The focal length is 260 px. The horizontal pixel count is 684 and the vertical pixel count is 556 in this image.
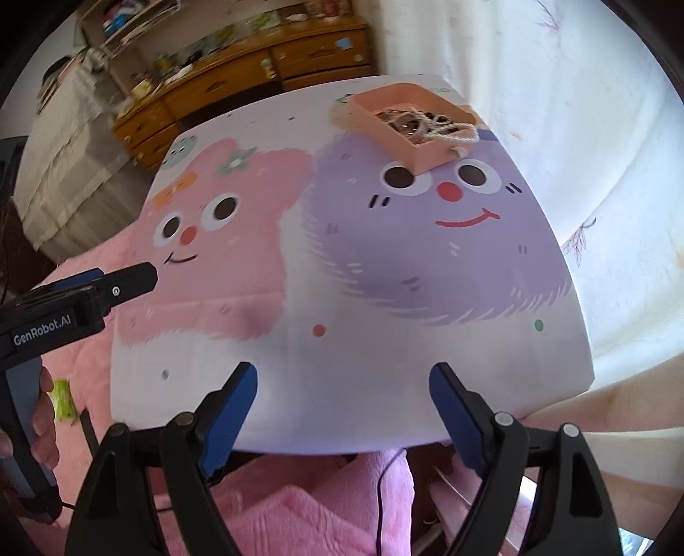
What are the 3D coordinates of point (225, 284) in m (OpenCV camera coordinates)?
(-0.143, -0.013, 0.293)

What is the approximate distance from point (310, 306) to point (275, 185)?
189mm

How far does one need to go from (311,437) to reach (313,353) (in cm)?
8.4

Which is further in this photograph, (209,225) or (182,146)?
(182,146)

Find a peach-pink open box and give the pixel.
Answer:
[387, 118]

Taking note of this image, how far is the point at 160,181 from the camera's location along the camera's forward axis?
417mm

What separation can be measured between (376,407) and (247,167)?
386mm

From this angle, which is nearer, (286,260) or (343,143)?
(286,260)

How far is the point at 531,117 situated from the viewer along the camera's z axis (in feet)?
0.679

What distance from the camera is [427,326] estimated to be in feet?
0.787

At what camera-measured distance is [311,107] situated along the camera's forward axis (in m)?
0.404

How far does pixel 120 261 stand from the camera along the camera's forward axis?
1.775 ft

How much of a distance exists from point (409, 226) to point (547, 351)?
207 millimetres

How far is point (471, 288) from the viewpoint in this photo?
0.802 ft

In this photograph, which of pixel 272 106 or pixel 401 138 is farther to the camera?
pixel 272 106

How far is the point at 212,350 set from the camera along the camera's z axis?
0.267m

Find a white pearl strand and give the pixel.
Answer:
(460, 137)

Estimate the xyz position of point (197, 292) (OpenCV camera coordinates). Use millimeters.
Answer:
(-186, -3, 297)

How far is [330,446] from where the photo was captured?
0.216 metres
